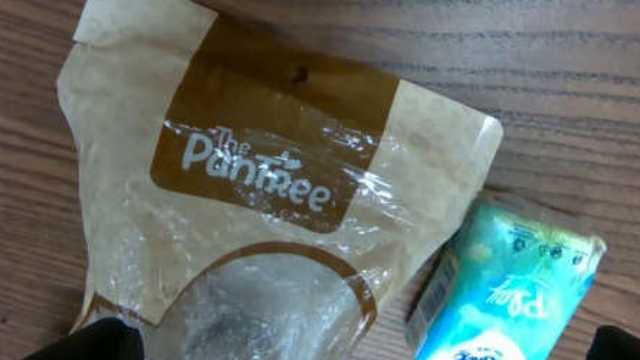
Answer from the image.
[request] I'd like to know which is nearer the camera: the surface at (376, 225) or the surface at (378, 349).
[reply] the surface at (376, 225)
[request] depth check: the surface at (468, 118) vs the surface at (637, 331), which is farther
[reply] the surface at (637, 331)
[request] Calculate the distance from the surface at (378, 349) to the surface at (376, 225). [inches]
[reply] 2.9 in
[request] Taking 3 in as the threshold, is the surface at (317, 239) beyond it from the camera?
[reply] yes
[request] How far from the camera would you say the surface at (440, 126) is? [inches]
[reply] 6.6 in
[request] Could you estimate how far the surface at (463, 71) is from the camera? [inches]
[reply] 6.8 in
